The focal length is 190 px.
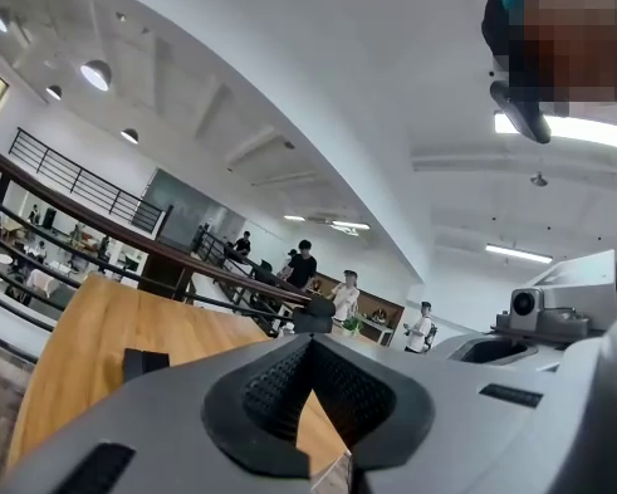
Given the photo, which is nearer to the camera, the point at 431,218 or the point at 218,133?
the point at 431,218

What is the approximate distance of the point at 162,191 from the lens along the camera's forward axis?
16.514 ft

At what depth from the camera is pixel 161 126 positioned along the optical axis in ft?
13.999

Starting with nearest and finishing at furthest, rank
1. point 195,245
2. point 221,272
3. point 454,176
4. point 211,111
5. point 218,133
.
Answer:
point 221,272
point 454,176
point 211,111
point 218,133
point 195,245

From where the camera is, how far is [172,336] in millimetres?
621

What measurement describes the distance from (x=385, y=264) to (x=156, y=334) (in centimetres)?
520.9

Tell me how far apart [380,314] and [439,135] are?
4.108 m

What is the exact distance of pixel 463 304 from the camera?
3581 millimetres

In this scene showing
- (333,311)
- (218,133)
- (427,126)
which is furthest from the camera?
(218,133)

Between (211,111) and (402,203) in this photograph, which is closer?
(402,203)

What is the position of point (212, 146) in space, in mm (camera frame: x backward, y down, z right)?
(-5081, -3081, -2949)

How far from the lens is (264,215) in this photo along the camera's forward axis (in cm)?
708.0

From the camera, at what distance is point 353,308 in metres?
2.712

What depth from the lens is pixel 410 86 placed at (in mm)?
1621

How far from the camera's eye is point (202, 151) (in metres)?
5.289

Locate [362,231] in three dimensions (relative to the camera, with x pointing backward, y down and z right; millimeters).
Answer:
(-5127, -417, 1498)

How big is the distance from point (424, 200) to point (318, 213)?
331.9 cm

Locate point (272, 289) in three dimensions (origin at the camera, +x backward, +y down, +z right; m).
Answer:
(-1.492, 0.344, -0.293)

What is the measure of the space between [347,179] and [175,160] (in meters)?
5.848

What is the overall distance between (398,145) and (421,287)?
11.559ft

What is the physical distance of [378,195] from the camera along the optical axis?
2.128 m

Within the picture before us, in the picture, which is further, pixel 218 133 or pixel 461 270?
pixel 218 133

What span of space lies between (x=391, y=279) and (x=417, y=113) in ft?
13.010
